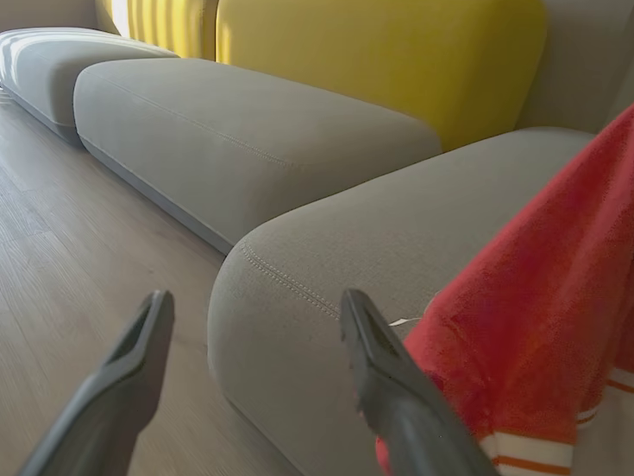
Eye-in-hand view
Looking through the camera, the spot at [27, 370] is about 71 centimetres away.
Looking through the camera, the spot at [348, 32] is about 130 centimetres away.
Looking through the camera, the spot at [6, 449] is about 58 centimetres away.
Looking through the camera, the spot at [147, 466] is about 59 centimetres away.
